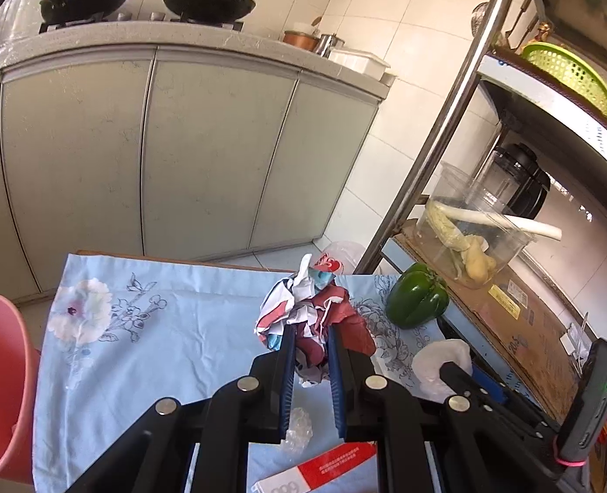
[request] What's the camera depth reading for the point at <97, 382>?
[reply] about 0.166 metres
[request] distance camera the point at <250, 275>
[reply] about 0.326 metres
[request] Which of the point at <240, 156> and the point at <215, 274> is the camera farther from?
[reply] the point at <240, 156>
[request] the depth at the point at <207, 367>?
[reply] about 0.227 metres
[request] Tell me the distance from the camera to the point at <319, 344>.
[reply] about 0.130 metres
